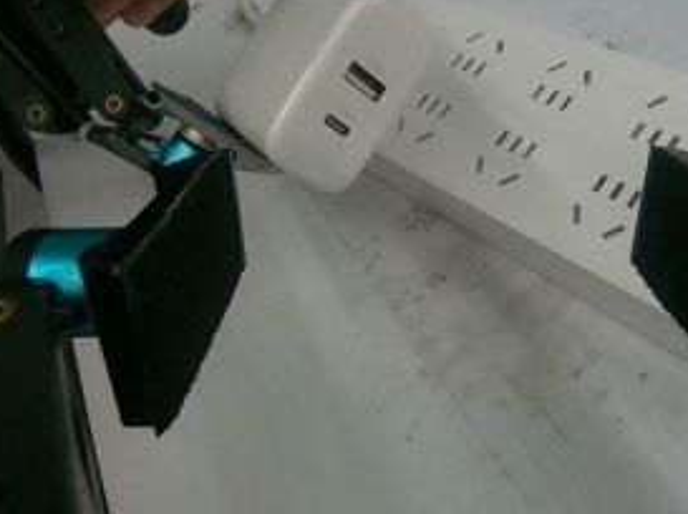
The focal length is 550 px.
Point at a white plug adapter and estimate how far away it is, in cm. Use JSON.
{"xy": [331, 66], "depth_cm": 13.4}
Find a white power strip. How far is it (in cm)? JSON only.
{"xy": [535, 117], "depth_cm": 21.3}
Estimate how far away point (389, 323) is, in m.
0.222
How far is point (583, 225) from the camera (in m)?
0.185
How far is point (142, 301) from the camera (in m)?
0.074
